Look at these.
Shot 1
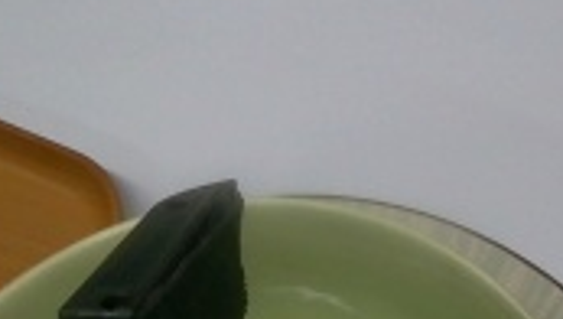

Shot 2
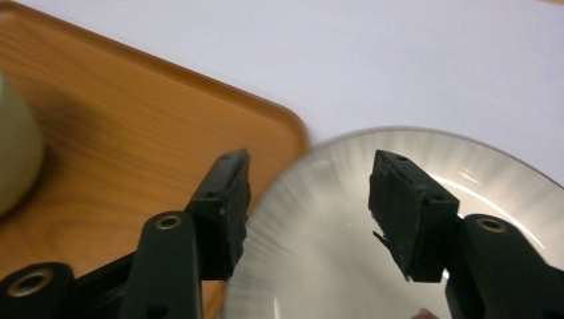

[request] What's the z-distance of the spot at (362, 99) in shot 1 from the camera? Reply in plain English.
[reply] It's roughly 25.3 cm from the lens.
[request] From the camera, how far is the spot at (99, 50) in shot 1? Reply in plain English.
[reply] Somewhere near 28.2 cm.
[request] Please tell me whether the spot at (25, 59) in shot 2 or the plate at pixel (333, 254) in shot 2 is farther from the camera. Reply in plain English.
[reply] The spot at (25, 59) in shot 2 sits farther back.
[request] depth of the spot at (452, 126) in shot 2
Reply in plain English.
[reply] 20.0 cm from the camera.
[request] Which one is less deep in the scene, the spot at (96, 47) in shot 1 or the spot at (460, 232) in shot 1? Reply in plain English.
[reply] Going with the spot at (460, 232) in shot 1.
